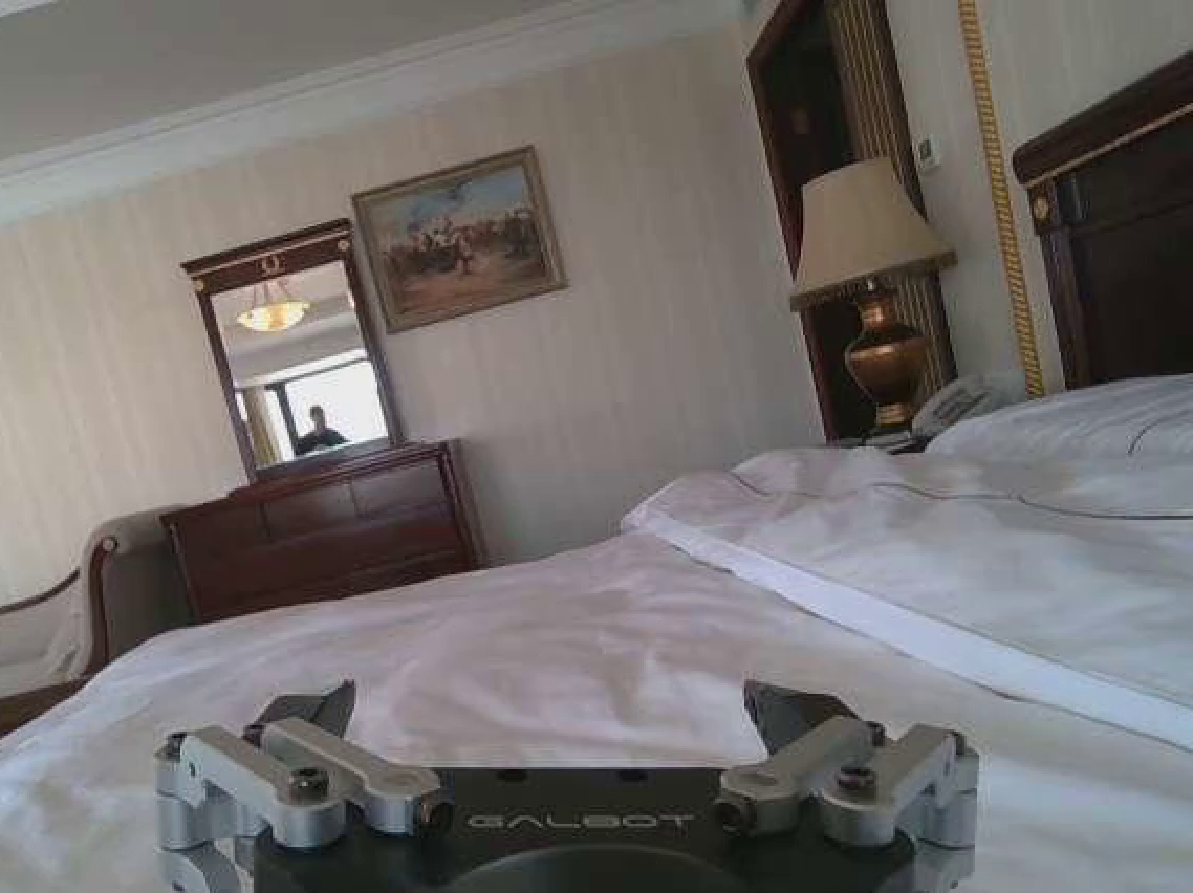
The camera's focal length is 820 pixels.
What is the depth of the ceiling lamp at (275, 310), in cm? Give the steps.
Actual span ≈ 22.2 cm
Opposite edges: (251, 297), (297, 323)
Apparent span = √((297 - 251)² + (323 - 297)²) = 53 px
Distance = focal length × actual span / apparent span = 820 × 22.2 / 53 = 343.5 cm
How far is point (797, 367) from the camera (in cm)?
349.4
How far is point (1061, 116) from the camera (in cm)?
166.9
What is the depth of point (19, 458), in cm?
362.6
